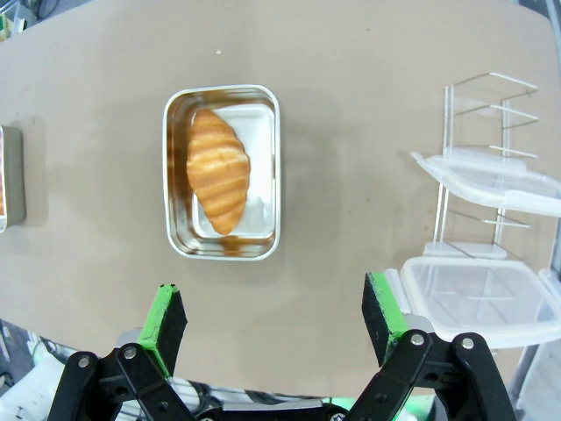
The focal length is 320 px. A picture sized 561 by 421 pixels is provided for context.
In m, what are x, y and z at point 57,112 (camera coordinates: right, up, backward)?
(-0.351, 0.163, -0.394)

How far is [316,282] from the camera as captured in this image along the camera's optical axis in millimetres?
393

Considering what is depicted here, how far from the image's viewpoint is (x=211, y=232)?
15.56 inches

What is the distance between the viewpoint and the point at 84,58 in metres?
0.376

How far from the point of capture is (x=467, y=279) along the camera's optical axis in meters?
0.312

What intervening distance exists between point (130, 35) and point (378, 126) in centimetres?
36.0

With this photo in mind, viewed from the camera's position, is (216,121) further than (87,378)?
Yes

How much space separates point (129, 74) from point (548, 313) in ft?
1.931

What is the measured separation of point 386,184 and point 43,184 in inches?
20.28

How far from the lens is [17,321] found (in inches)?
18.93

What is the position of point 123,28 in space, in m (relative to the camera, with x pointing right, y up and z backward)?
(-0.227, 0.270, -0.362)

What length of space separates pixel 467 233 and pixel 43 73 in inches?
27.07

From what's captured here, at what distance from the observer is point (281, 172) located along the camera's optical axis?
0.376m

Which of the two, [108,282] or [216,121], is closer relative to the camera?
[216,121]

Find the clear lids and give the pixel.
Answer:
(473, 297)

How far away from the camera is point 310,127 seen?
362 millimetres

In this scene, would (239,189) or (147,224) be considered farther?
(147,224)

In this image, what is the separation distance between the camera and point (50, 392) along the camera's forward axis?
535 millimetres
